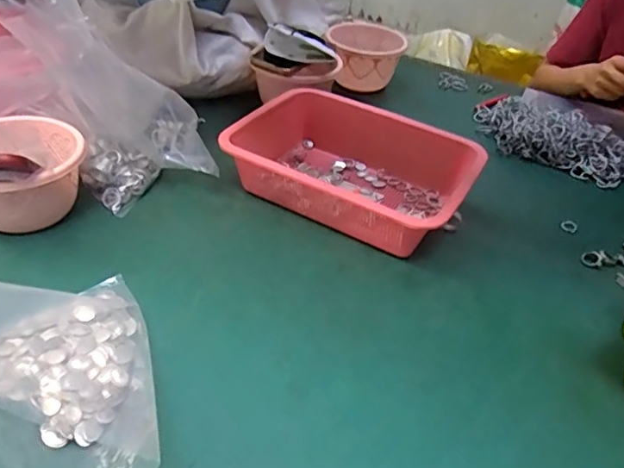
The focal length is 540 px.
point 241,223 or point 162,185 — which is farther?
point 162,185

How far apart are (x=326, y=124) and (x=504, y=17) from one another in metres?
1.515

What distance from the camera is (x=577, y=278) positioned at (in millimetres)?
654

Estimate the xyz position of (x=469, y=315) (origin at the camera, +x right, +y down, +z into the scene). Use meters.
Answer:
(0.171, 0.089, 0.582)

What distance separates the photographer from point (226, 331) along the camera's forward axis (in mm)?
532

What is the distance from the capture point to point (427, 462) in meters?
0.447

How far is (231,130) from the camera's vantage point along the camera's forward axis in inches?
27.56

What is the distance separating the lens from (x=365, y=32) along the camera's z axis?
1051mm

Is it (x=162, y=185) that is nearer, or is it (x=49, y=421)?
(x=49, y=421)

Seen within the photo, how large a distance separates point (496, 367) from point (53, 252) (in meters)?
0.495

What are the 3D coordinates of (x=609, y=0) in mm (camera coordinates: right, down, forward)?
(594, -466, 1067)

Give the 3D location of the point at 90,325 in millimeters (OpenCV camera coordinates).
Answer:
(-209, 86, 503)

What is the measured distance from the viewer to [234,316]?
547 mm

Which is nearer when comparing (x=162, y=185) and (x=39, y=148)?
(x=39, y=148)

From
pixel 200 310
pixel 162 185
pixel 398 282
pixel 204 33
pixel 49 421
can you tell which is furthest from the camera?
pixel 204 33

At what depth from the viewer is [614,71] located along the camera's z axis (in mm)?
904

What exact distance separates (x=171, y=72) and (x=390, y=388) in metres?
0.619

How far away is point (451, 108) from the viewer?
1.012 m

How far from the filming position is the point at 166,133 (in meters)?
0.774

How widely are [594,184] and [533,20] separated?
1.390m

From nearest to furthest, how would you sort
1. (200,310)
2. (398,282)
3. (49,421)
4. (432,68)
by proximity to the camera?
1. (49,421)
2. (200,310)
3. (398,282)
4. (432,68)

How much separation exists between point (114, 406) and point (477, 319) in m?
0.372

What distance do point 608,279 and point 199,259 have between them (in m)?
0.494
